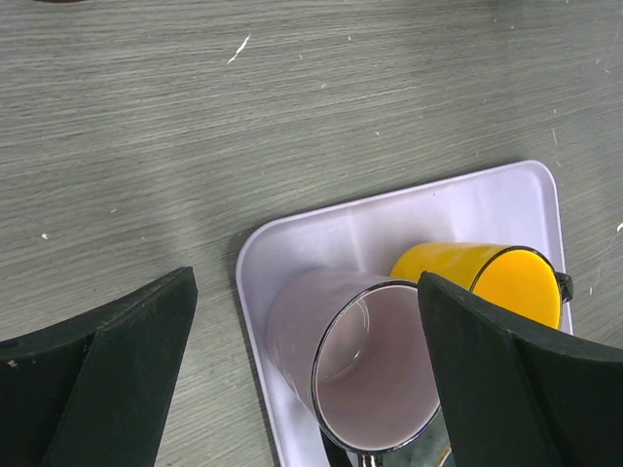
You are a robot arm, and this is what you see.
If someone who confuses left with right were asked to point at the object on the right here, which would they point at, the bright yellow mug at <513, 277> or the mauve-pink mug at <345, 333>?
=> The mauve-pink mug
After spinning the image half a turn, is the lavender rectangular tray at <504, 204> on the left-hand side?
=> Yes
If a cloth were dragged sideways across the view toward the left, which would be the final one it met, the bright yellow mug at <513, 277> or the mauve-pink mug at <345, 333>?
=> The mauve-pink mug
